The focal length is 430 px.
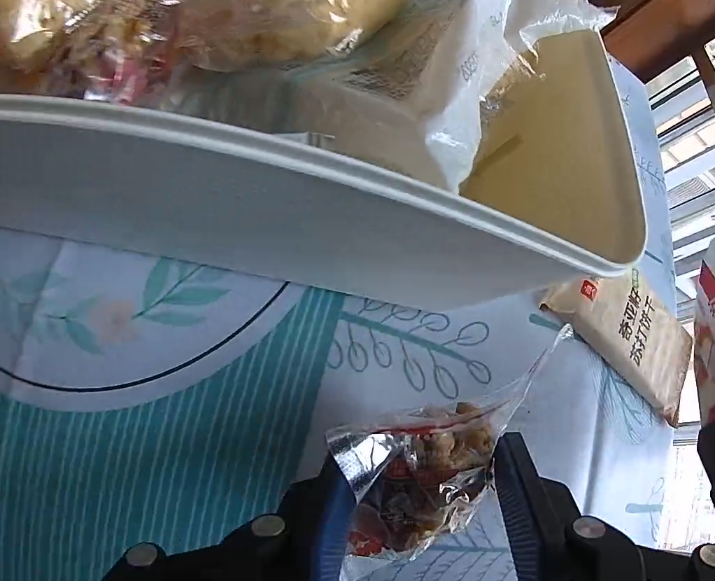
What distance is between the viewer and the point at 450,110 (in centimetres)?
9.8

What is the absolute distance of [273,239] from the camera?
0.116m

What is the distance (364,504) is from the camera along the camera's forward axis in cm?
11.2

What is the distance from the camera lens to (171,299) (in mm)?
145

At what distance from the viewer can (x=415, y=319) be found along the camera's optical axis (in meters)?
0.173

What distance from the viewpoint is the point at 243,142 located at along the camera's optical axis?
0.073 metres

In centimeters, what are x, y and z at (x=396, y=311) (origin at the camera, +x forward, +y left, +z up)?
(17.2, -1.5, -0.8)

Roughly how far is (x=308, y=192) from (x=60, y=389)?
0.374 feet

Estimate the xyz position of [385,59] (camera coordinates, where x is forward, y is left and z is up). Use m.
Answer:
(0.127, -0.007, 0.076)

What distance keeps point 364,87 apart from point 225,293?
85mm

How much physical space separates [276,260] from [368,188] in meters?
0.060

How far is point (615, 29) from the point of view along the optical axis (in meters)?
0.414

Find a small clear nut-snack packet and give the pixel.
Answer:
(425, 493)

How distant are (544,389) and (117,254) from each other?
0.630 ft

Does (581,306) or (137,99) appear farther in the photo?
(581,306)

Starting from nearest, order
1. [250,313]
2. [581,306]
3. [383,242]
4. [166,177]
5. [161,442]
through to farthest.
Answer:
1. [166,177]
2. [383,242]
3. [161,442]
4. [250,313]
5. [581,306]

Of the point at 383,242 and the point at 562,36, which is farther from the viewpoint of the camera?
the point at 562,36

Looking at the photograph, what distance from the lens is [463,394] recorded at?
0.561 ft

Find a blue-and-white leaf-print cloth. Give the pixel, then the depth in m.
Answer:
(145, 423), 0.130 m

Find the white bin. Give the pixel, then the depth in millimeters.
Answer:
[285,213], 98 millimeters

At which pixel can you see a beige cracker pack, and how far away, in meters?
[635,339], 0.198 meters
